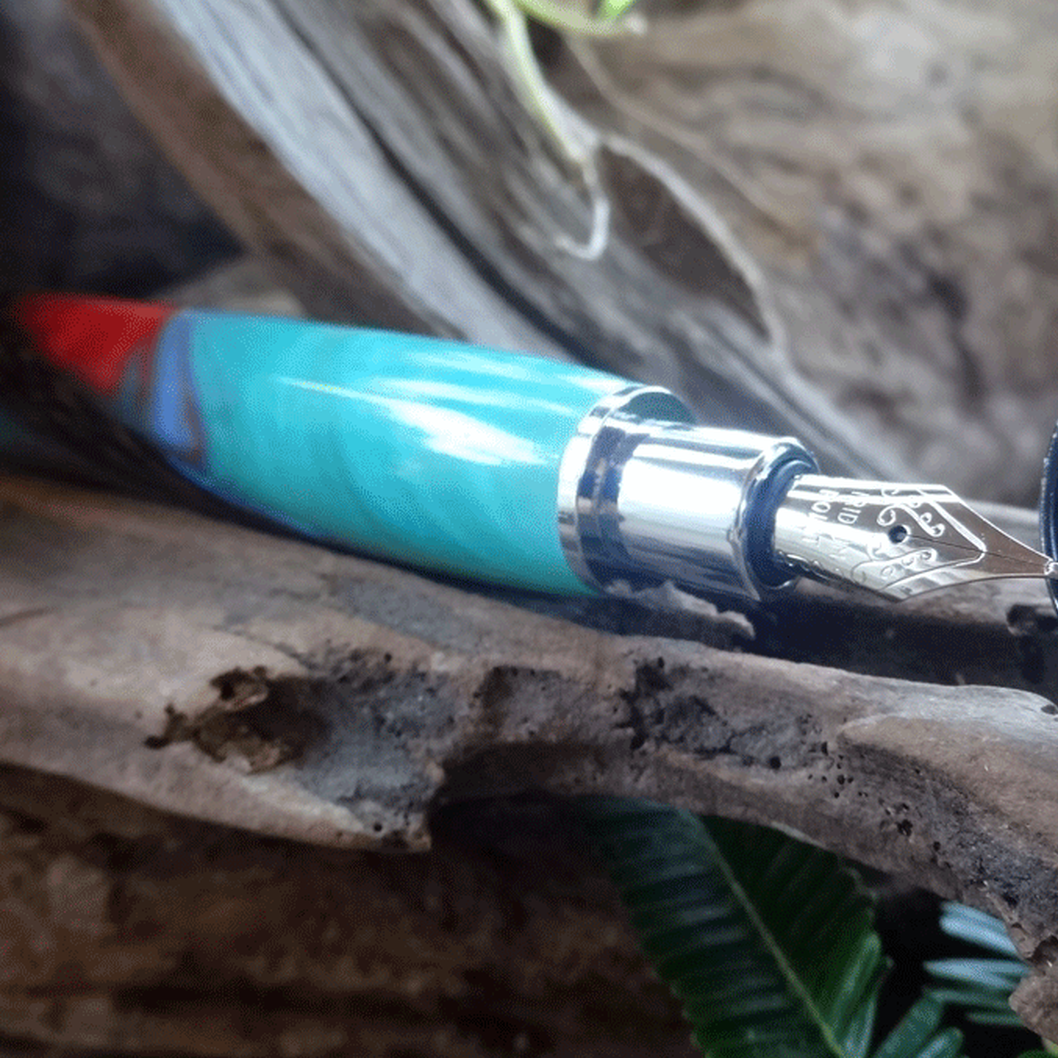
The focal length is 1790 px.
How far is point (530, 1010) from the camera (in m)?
0.116
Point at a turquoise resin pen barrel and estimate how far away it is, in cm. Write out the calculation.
Pixel: (382, 438)
Endpoints: (152, 382), (682, 414)
Size in the image = √((682 − 152)² + (414 − 382)²) = 531 px
Physical size ≈ 3.2 cm
Depth = focal length × physical size ÷ size in the image = 1790 × 3.2 ÷ 531 = 10.8 cm
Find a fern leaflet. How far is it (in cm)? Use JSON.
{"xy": [783, 980], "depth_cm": 10.5}
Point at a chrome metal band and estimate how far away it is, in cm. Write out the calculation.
Pixel: (671, 500)
Endpoints: (561, 469), (768, 525)
Size in the image = √((768 − 561)² + (525 − 469)²) = 214 px
Physical size ≈ 1.1 cm
Depth = focal length × physical size ÷ size in the image = 1790 × 1.1 ÷ 214 = 9.2 cm
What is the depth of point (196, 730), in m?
0.098
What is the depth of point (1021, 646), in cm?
10.2
